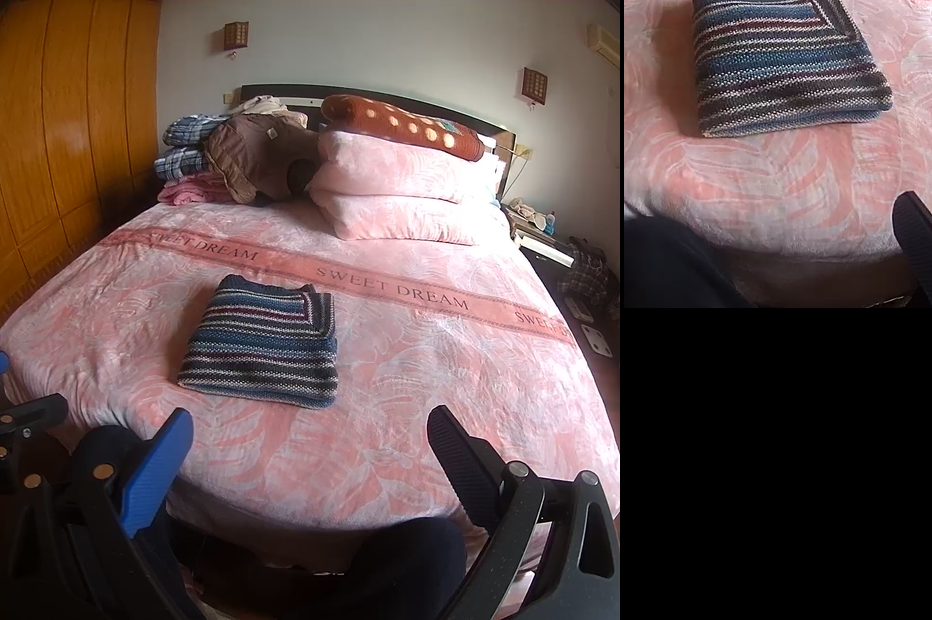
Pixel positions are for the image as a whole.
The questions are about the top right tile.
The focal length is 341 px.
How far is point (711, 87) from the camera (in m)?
0.45
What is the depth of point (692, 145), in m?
0.44
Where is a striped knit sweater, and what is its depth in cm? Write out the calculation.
Position in the image: (786, 61)
Opposite edges: (695, 63), (871, 53)
Span in pixels = √((871 − 695)² + (63 − 53)²) = 176 px
Actual span ≈ 25.6 cm
Distance from the camera = focal length × actual span / span in pixels = 341 × 25.6 / 176 = 49.6 cm
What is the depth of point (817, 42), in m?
0.50
